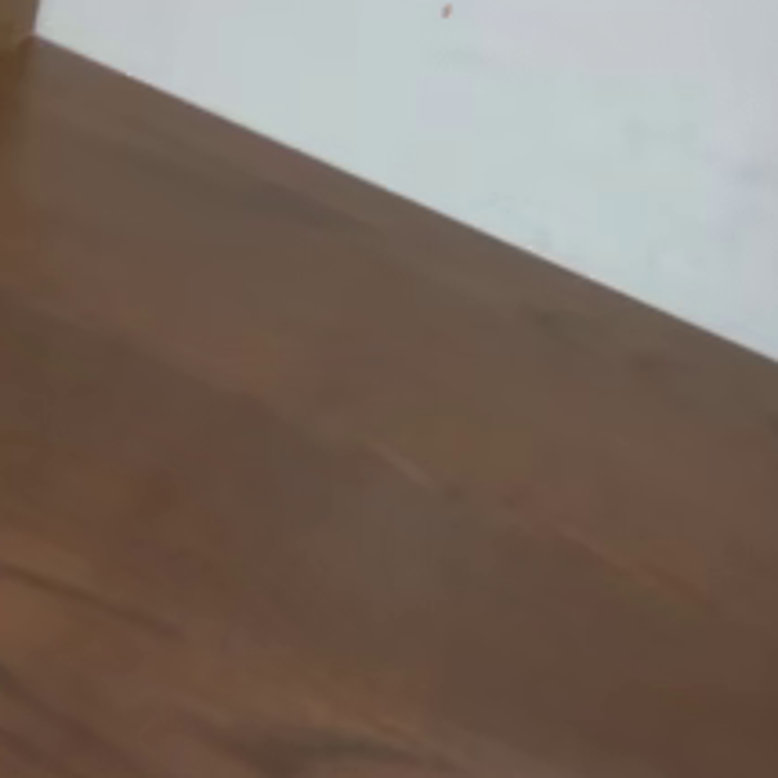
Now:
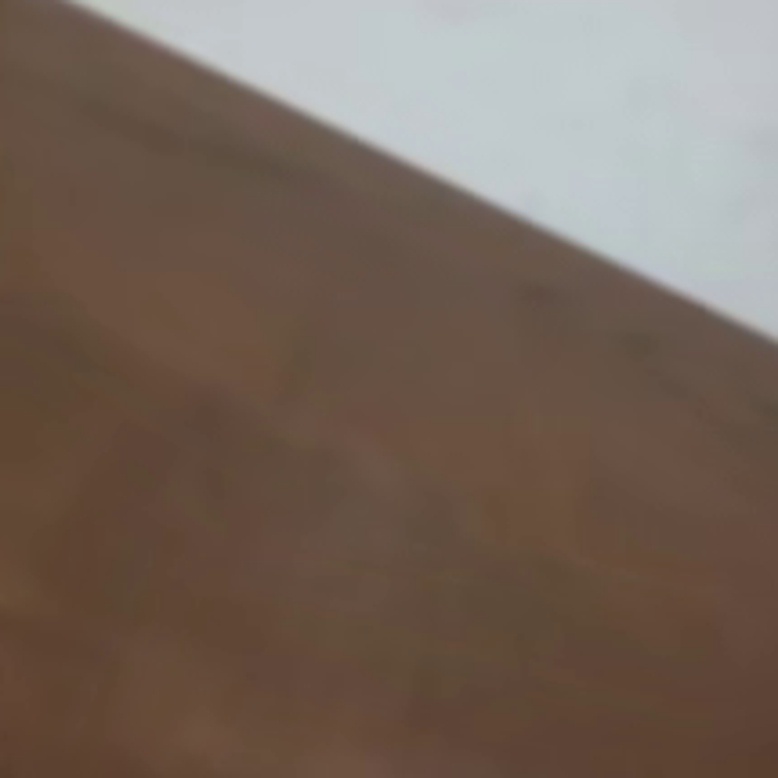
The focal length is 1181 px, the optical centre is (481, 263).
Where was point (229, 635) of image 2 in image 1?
[274, 606]
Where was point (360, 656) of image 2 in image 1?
[394, 627]
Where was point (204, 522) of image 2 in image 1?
[247, 511]
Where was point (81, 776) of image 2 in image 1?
[146, 721]
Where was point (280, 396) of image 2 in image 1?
[311, 404]
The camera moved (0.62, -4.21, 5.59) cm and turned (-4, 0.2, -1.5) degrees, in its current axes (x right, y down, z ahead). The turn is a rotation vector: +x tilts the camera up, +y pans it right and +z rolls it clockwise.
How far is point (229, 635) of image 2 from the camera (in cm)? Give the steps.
Match in image 1: (274, 606)
Lens distortion: small
Without the rotation = (274, 606) rotated by (4, -0.2, 1.5) degrees = (266, 513)
Parallax in y = 513 − 635 = -122 px
Pixels from centre = 513 − 263 = 250 px
Depth = (focal length × move down − pixels from centre × move ahead) ÷ parallax = (1181 × (-4.21) − 250 × 5.59) ÷ (-122) = (-4972.01 − 1397.5) ÷ (-122) = -6369.51 ÷ (-122) = 52.2 cm
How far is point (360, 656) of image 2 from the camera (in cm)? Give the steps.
Match in image 1: (394, 627)
Lens distortion: small
Without the rotation = (394, 627) rotated by (4, -0.2, 1.5) degrees = (383, 536)
Parallax in y = 536 − 656 = -120 px
Pixels from centre = 536 − 263 = 273 px
Depth = (focal length × move down − pixels from centre × move ahead) ÷ parallax = (1181 × (-4.21) − 273 × 5.59) ÷ (-120) = (-4972.01 − 1526.07) ÷ (-120) = -6498.08 ÷ (-120) = 54.2 cm
